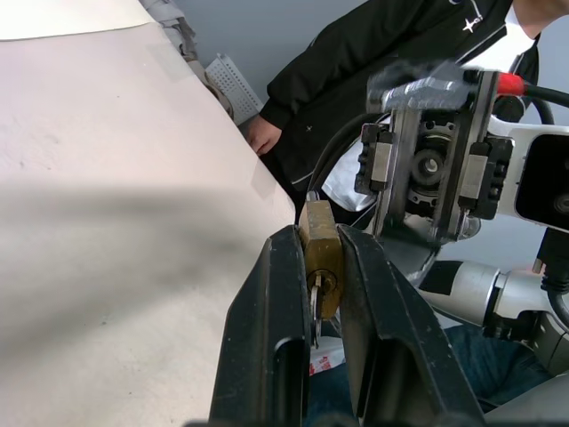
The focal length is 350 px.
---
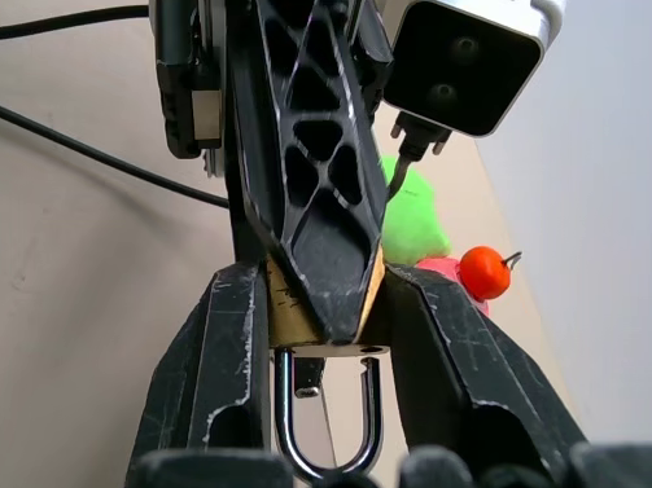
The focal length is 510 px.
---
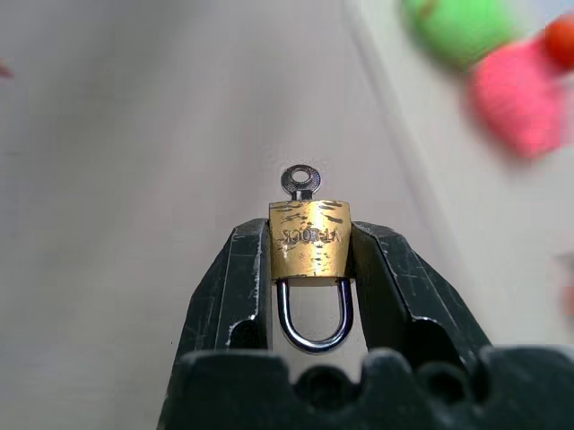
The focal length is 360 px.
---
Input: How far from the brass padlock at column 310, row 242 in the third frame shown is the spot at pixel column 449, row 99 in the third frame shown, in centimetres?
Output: 26.1 cm.
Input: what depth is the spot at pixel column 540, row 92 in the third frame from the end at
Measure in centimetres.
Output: 16.5 cm.
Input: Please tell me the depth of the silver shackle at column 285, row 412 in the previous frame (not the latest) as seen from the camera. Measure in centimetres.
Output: 8.9 cm.
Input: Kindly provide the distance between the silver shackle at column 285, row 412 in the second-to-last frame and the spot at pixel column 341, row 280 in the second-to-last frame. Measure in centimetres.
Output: 2.5 cm.
